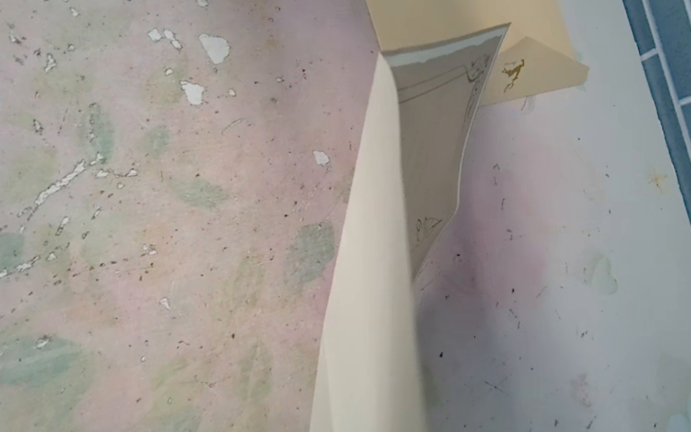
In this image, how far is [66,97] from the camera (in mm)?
295

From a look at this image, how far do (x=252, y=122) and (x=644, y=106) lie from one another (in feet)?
1.404

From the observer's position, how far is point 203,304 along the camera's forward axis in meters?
0.304

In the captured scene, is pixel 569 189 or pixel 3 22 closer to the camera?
pixel 3 22

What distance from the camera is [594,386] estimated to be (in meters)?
0.409

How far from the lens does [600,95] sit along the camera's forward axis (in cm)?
47.6

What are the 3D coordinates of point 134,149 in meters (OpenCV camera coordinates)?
(-0.130, -0.039, 0.304)

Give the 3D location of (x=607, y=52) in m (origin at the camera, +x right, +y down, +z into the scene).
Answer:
(0.284, -0.164, 0.491)

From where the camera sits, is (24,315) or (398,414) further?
(24,315)

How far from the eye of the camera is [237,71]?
337mm

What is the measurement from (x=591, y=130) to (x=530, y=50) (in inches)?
3.87

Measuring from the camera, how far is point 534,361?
1.280 ft

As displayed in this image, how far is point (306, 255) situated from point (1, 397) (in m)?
0.181

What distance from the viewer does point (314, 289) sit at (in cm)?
33.0

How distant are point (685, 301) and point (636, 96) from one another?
0.209 metres

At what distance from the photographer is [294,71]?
13.89 inches

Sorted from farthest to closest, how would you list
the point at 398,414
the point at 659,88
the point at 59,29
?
1. the point at 659,88
2. the point at 59,29
3. the point at 398,414

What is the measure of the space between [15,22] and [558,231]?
429 millimetres

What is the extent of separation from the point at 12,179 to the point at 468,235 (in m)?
0.311

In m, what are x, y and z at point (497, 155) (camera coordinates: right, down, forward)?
(0.137, -0.050, 0.412)

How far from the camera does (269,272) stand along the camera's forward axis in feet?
1.057

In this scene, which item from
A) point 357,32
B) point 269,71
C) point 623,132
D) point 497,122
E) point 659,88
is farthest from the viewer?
point 659,88

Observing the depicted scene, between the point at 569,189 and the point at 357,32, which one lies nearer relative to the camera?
the point at 357,32
